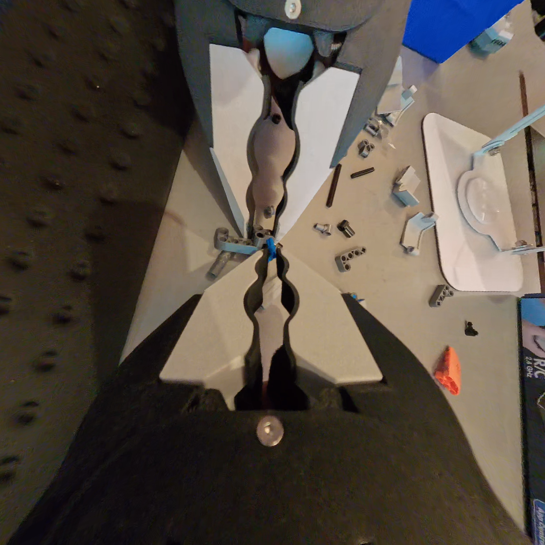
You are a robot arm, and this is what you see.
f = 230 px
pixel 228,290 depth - 9.6 centimeters
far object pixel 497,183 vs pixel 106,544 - pixel 497,183
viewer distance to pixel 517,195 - 35.0 centimeters
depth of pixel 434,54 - 30.5 centimeters
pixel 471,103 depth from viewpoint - 33.9 centimeters
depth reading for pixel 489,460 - 23.8 centimeters
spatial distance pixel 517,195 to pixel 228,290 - 48.4 centimeters
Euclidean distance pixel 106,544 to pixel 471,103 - 53.0 centimeters
